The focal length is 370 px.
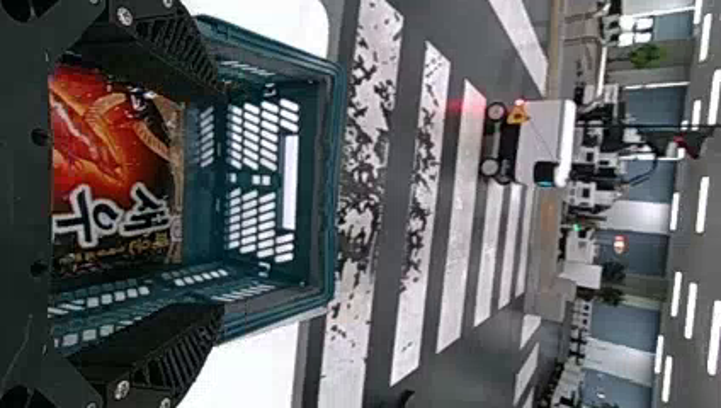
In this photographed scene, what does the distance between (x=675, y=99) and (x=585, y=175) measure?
18.610 feet

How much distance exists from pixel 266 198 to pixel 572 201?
28.960 feet

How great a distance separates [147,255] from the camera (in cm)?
32.5

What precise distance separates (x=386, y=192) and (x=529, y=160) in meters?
1.711

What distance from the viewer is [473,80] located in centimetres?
311.0

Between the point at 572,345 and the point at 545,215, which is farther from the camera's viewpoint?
the point at 572,345

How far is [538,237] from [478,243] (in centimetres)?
297.7

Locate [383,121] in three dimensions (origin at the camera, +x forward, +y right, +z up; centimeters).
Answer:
(203.3, 12.5, 44.5)

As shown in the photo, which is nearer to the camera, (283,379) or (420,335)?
(283,379)

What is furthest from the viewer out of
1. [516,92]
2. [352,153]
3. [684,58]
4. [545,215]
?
[684,58]

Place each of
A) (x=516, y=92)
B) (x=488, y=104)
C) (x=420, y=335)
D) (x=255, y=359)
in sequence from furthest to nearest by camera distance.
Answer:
(x=516, y=92)
(x=488, y=104)
(x=420, y=335)
(x=255, y=359)

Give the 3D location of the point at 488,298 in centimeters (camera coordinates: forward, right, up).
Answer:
(411.0, 143.2, -107.6)

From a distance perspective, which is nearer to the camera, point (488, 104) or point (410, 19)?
point (410, 19)

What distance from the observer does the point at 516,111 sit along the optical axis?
3.250 meters

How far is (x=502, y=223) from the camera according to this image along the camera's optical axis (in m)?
4.262

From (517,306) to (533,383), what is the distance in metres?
3.175

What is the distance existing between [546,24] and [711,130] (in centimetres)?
253.6

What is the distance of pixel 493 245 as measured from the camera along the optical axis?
160.67 inches

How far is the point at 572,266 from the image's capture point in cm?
919.3

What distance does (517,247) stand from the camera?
16.455 ft

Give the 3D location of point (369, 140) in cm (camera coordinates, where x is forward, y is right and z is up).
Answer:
(194.8, 4.8, 32.7)

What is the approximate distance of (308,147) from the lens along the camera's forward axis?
32.1 cm

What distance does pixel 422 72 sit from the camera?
234.8 centimetres
